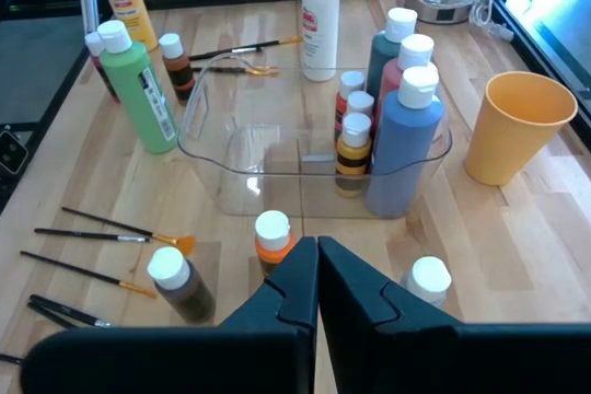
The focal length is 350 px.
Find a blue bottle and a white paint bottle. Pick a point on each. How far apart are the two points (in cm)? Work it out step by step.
Blue bottle: at (414, 109), depth ≈ 28.0 cm
White paint bottle: at (316, 16), depth ≈ 46.8 cm
Difference in the image plane ≈ 18.1 cm
Depth difference = 46.8 - 28.0 = 18.8 cm
Total distance = √(difference in the image plane² + depth difference²) = √(18.1² + 18.8²) = 26.1 cm
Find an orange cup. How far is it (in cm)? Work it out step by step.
Location: (530, 104)
Edge pixels: (483, 97), (537, 150)
Size in the image = √((537 - 483)² + (150 - 97)²) = 76 px
Actual size ≈ 7.6 cm
Distance = focal length · actual size / size in the image = 350 · 7.6 / 76 = 35.0 cm
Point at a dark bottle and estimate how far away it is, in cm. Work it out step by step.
Location: (180, 285)
Edge pixels: (165, 298), (198, 272)
Size in the image = √((198 - 165)² + (298 - 272)²) = 42 px
Actual size ≈ 3.1 cm
Distance = focal length · actual size / size in the image = 350 · 3.1 / 42 = 25.8 cm
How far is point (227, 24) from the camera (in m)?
0.66
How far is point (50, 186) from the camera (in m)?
0.45
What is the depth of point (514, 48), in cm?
56.5
